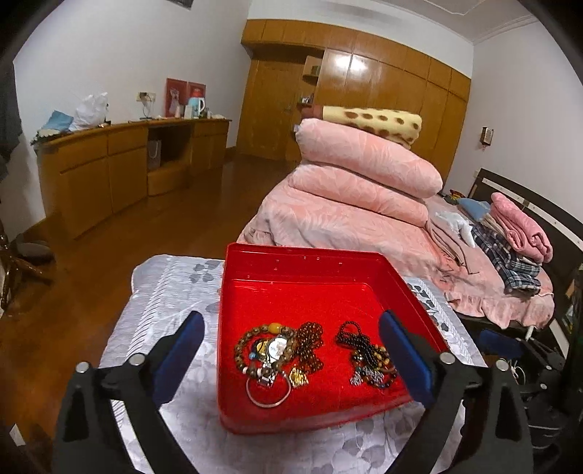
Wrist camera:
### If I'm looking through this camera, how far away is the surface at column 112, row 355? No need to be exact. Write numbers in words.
one hundred seventy-one millimetres

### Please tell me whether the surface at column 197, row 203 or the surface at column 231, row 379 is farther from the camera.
the surface at column 197, row 203

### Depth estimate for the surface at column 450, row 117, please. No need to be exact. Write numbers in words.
two thousand three hundred three millimetres

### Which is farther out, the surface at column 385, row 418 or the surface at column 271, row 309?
the surface at column 271, row 309

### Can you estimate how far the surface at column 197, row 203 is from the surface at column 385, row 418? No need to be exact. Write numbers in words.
one thousand seven hundred ninety-two millimetres

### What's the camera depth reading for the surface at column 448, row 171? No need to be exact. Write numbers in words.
two thousand seven hundred twenty millimetres

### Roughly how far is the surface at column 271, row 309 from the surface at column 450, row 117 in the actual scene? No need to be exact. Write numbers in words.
three thousand seven hundred sixty-eight millimetres

